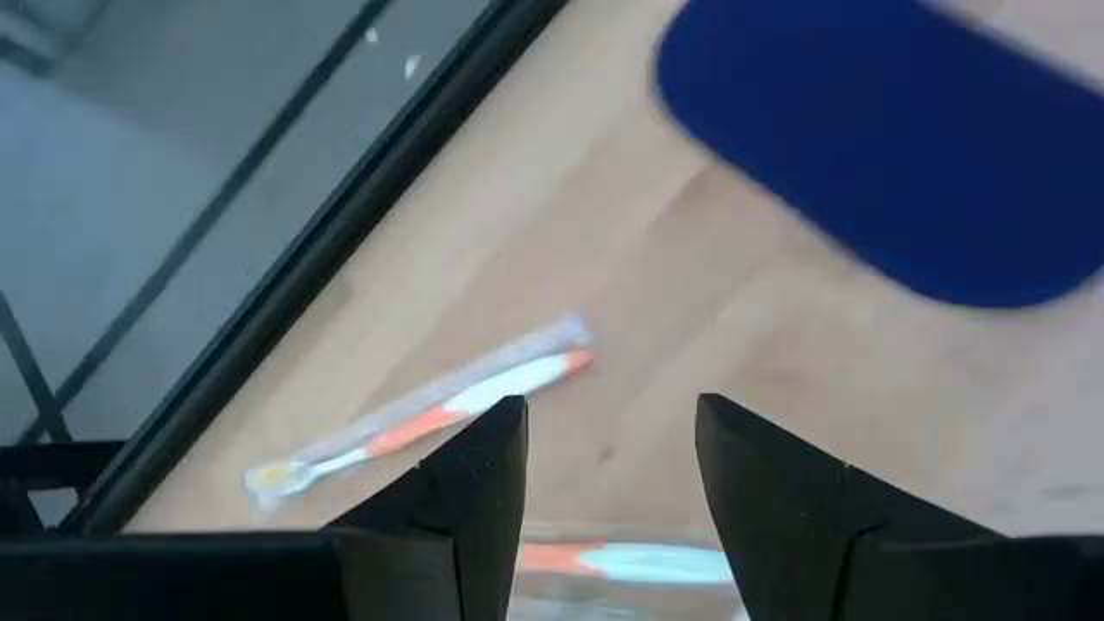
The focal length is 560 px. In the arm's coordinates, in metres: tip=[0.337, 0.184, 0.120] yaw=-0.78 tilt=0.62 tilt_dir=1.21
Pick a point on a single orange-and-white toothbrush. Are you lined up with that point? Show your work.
Single orange-and-white toothbrush: at (425, 414)
Spot straight below the gripper: (668, 423)
Gap right in the picture ≈ -0.113 m
Gap up in the picture ≈ 0.005 m
Picture right, in the arm's axes = (cos(yaw), sin(yaw)) = (cos(-0.78), sin(-0.78)) = (0.711, -0.703)
Picture up, in the arm's axes = (-sin(yaw), cos(yaw)) = (0.703, 0.711)
Move = gap right * picture right + gap up * picture up = -0.113 * (0.711, -0.703) + 0.005 * (0.703, 0.711) = (-0.077, 0.083) m
Goal = tip + move = (0.337, 0.184) + (-0.077, 0.083) = (0.260, 0.267) m
Distance to move = sqrt((-0.077)^2 + 0.083^2) = 0.113 m
Lined up (within 0.02 m)? 0.113 >= 0.02, so no
